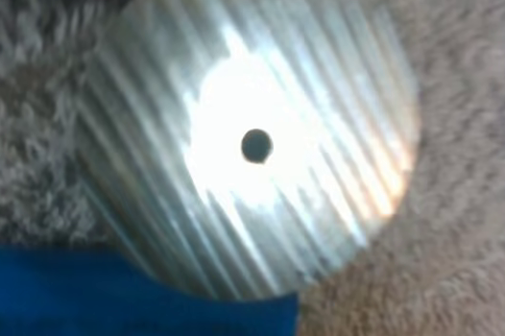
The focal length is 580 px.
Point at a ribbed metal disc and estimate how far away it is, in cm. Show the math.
Location: (250, 127)
Edges: (78, 134), (418, 134)
Apparent size = 418 − 78 = 340 px
Actual size ≈ 4.9 cm
Distance = focal length × actual size ÷ apparent size = 580 × 4.9 ÷ 340 = 8.4 cm
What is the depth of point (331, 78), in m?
0.083
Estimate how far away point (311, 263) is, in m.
0.091
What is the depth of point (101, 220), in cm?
8.3
